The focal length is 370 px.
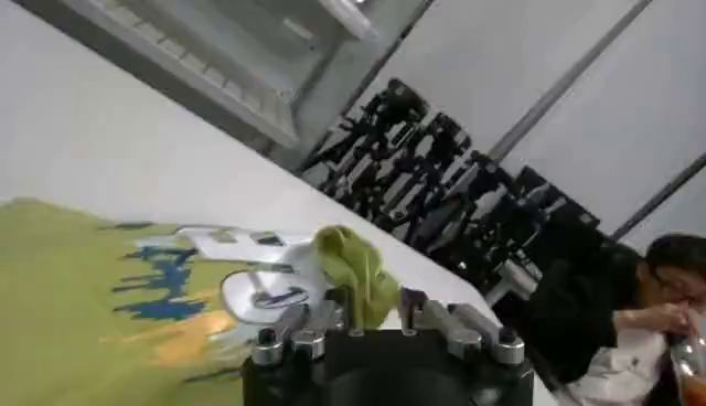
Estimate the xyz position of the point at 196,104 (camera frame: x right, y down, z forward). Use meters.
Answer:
(-0.537, -0.353, 1.238)

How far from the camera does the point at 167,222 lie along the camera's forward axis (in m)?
0.31

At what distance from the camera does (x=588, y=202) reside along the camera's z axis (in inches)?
91.47

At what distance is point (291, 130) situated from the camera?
1091 millimetres

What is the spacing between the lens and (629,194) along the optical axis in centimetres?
237.8

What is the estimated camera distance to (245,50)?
1.23 m

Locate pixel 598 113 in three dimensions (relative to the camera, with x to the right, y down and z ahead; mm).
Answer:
(1350, -523, 1995)

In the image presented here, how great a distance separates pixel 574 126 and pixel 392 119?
1.35 m

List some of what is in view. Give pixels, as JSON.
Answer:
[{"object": "lime yellow-green soft-fabric T-shirt", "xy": [78, 292]}]

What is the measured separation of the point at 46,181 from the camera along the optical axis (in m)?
0.26

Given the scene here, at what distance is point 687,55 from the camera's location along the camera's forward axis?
193.9 cm

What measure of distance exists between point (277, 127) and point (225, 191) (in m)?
0.63

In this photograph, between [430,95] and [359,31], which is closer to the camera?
[359,31]

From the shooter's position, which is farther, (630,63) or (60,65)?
(630,63)

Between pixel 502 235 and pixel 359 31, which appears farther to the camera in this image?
pixel 502 235

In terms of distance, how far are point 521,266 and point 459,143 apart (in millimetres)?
750

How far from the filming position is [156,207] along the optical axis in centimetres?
31.5

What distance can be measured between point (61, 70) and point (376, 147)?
0.92 metres
